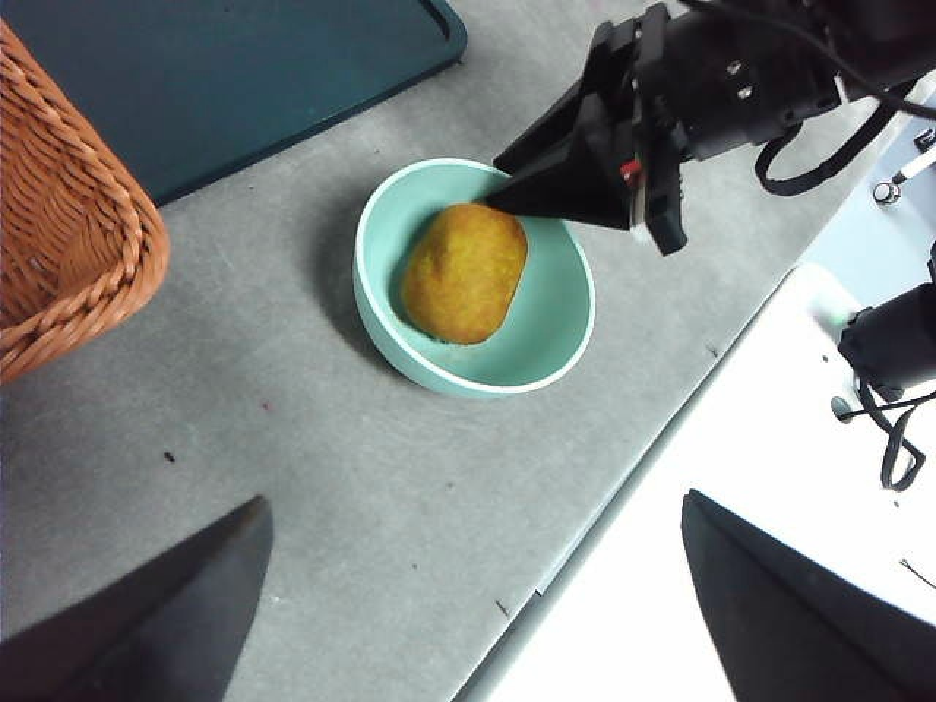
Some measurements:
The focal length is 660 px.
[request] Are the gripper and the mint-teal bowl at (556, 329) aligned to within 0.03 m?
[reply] No.
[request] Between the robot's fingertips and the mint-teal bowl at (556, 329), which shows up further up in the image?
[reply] The mint-teal bowl at (556, 329).
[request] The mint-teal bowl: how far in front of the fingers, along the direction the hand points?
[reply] About 0.211 m.
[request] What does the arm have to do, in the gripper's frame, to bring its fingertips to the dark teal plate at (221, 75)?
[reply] Left by 0.134 m / up by 0.084 m / forward by 0.268 m.
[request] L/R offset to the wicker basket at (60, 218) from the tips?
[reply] Left by 0.159 m.
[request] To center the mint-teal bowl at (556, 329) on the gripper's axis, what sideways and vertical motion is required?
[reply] Right by 0.038 m / down by 0.035 m.
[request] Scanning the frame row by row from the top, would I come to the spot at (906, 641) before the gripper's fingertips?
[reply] No.
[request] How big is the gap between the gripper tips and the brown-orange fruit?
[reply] About 0.203 m.
